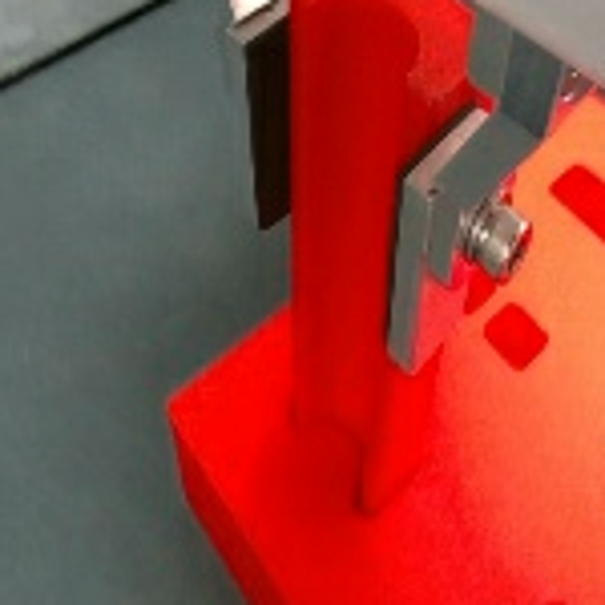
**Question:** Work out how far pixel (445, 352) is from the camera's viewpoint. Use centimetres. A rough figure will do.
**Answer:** 22 cm.

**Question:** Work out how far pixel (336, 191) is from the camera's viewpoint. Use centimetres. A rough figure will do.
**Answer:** 15 cm.

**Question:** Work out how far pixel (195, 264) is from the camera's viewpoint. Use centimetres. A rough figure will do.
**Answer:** 31 cm.

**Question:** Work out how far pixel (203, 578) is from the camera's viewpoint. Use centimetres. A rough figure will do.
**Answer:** 23 cm.

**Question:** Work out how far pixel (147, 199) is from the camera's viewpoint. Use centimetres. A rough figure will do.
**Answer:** 34 cm.

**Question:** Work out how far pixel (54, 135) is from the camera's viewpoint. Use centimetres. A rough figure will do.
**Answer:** 36 cm.

